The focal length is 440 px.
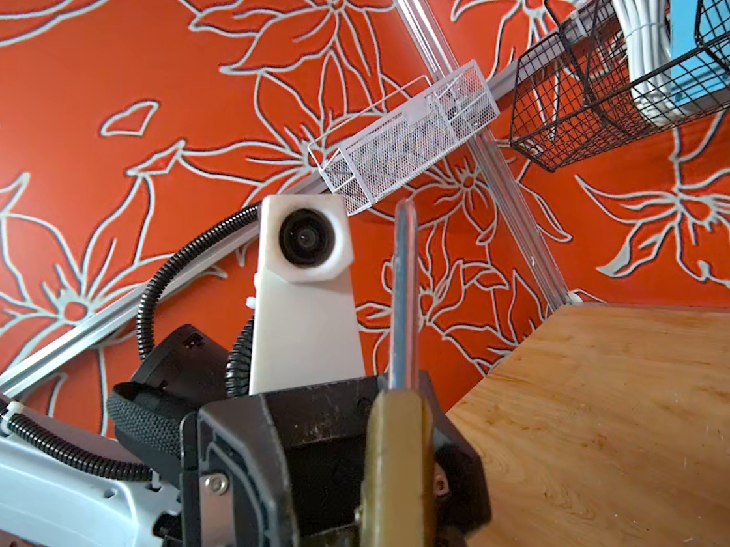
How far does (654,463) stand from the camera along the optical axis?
1.348ft

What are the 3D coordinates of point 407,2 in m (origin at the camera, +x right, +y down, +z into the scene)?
(0.078, -0.438, 0.783)

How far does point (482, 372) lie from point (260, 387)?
27.93 inches

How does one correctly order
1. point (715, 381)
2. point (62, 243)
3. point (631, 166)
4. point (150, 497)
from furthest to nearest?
point (62, 243), point (631, 166), point (715, 381), point (150, 497)

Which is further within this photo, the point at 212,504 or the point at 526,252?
the point at 526,252

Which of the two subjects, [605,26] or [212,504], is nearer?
[212,504]

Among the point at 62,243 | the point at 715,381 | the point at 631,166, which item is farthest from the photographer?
the point at 62,243

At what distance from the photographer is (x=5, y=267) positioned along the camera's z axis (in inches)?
24.70

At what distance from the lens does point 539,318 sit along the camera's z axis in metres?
0.864

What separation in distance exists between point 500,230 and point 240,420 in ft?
2.539

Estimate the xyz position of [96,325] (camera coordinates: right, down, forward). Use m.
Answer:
(-0.368, 0.070, 0.637)

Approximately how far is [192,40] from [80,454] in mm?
608

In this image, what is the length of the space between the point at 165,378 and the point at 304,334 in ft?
0.318

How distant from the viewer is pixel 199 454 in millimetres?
147

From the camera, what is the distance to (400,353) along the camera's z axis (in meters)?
0.096

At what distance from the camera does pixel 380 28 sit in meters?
0.786

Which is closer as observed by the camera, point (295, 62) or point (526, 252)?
point (295, 62)

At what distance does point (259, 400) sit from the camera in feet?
0.513

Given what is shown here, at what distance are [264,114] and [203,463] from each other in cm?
65.7

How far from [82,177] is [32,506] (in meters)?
0.507

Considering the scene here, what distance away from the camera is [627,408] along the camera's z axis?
497mm

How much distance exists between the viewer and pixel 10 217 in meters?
0.630

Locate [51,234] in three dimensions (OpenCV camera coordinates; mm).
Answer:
(-427, -48, 643)
